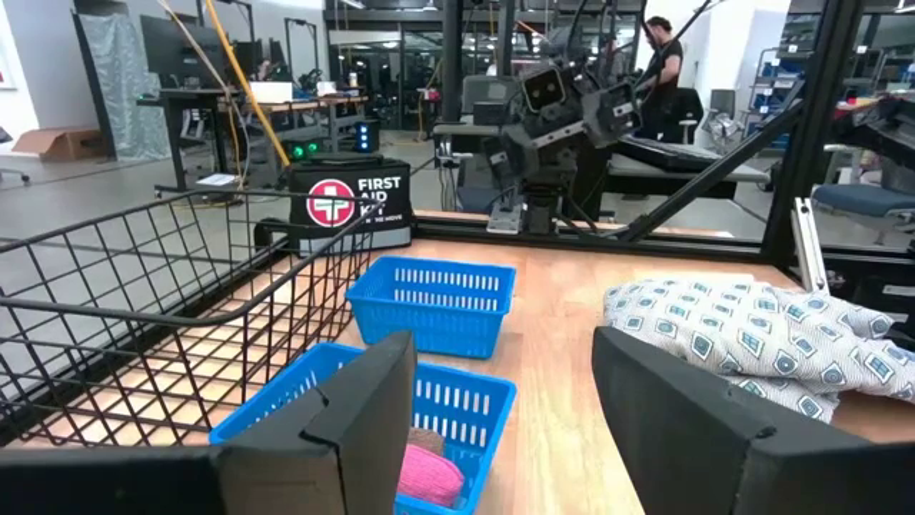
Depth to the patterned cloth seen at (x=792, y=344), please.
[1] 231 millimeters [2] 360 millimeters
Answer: 2
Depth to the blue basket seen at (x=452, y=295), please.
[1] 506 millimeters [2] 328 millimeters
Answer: 1
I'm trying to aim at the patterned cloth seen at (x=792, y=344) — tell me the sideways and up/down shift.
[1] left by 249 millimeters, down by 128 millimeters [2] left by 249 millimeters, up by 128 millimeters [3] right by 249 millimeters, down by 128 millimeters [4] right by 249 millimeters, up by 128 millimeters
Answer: 3
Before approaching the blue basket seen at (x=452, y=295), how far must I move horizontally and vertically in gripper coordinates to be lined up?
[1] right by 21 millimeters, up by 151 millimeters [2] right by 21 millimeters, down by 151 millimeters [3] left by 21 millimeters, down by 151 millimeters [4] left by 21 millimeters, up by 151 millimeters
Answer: 3
